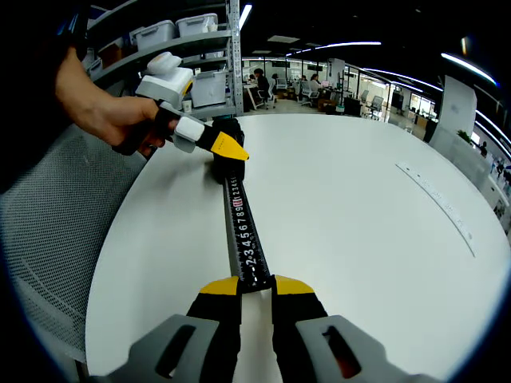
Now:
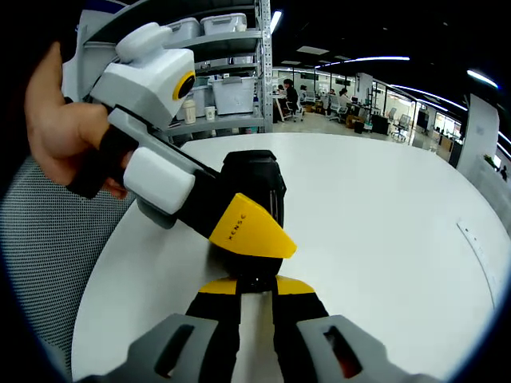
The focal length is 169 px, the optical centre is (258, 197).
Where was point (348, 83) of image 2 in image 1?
[320, 68]
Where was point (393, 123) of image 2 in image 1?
[365, 104]
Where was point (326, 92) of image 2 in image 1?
[298, 78]
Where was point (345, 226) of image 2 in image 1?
[286, 160]
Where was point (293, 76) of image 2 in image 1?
[264, 65]
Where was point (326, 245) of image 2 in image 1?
[273, 168]
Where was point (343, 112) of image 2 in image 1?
[315, 97]
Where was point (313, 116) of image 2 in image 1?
[285, 103]
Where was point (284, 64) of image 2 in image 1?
[255, 53]
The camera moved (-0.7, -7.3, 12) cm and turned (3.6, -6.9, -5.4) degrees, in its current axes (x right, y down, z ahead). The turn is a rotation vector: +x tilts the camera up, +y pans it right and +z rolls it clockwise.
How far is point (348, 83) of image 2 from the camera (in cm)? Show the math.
Match in image 1: (320, 68)
Lens distortion: too large to triangulate
Depth by eye: about 428.4 cm
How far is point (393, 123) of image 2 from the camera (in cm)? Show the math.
Match in image 1: (365, 104)
Lens distortion: too large to triangulate
Depth by eye: about 358.0 cm
